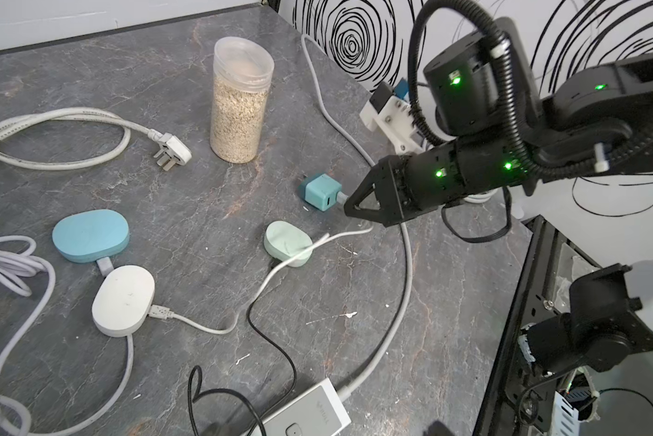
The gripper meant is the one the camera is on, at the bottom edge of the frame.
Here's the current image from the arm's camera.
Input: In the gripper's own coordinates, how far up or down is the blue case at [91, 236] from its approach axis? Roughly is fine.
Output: 30 mm down
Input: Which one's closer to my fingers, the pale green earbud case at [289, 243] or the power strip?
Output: The power strip
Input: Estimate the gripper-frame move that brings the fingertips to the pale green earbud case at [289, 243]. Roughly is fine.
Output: 41 mm to the left, 67 mm down, 268 mm forward
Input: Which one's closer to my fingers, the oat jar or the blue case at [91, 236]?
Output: The blue case
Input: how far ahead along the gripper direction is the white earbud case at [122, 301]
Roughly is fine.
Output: 163 mm
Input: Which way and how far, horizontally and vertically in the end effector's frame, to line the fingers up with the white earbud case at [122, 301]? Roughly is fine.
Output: 176 mm to the left, 70 mm down
